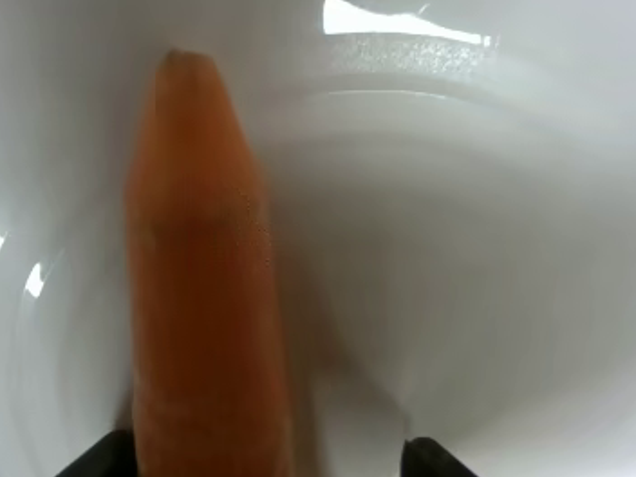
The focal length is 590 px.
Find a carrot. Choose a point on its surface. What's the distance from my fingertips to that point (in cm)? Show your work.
Where the fingertips would meet: pixel (267, 462), depth ≈ 9.5 cm
Carrot: pixel (212, 412), depth ≈ 7.8 cm
Forward = object depth - fingertip depth = 7.8 - 9.5 = -1.7 cm
Right of the fingertips ≈ -0.7 cm
Down from the fingertips ≈ -1.3 cm
Distance = sqrt(forward^2 + right^2 + down^2) = sqrt((-1.7)^2 + (-0.7)^2 + (-1.3)^2) = 2.3 cm
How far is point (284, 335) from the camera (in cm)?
8.8
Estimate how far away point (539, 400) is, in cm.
10.0
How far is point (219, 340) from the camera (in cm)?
7.7
